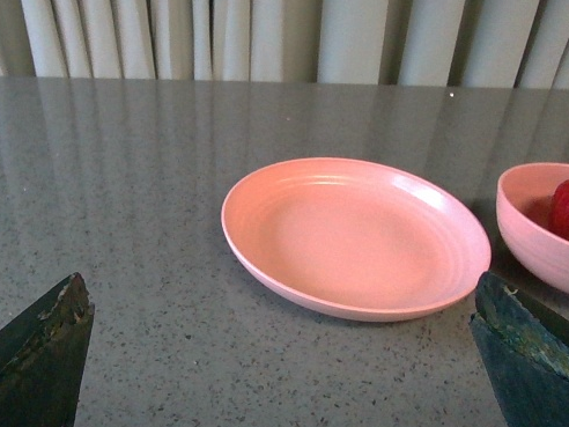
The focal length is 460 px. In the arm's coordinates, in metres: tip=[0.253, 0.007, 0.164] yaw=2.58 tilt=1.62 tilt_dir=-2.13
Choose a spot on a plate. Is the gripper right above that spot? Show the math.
Plate: at (354, 236)
Where the gripper would land: below the image
Offset right in the image ≈ 0.092 m
Offset up in the image ≈ 0.226 m
Image right, in the arm's axes = (cos(yaw), sin(yaw)) = (cos(2.58), sin(2.58)) = (-0.846, 0.533)
Image up, in the arm's axes = (-sin(yaw), cos(yaw)) = (-0.533, -0.846)
Move = offset right × image right + offset up × image up = 0.092 × (-0.846, 0.533) + 0.226 × (-0.533, -0.846) = (-0.198, -0.142) m
New position = tip + move = (0.253, 0.007) + (-0.198, -0.142) = (0.055, -0.135) m
Distance to move = √((-0.198)² + (-0.142)²) = 0.244 m
Lined up (within 0.02 m)? 0.244 ≥ 0.02, so no
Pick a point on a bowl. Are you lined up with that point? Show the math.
Bowl: at (539, 247)
Where the gripper would land: below the image
Offset right in the image ≈ 0.188 m
Offset up in the image ≈ 0.158 m
Image right, in the arm's axes = (cos(yaw), sin(yaw)) = (cos(2.58), sin(2.58)) = (-0.846, 0.533)
Image up, in the arm's axes = (-sin(yaw), cos(yaw)) = (-0.533, -0.846)
Move = offset right × image right + offset up × image up = 0.188 × (-0.846, 0.533) + 0.158 × (-0.533, -0.846) = (-0.243, -0.033) m
New position = tip + move = (0.253, 0.007) + (-0.243, -0.033) = (0.010, -0.026) m
Distance to move = √((-0.243)² + (-0.033)²) = 0.245 m
Lined up (within 0.02 m)? 0.245 ≥ 0.02, so no
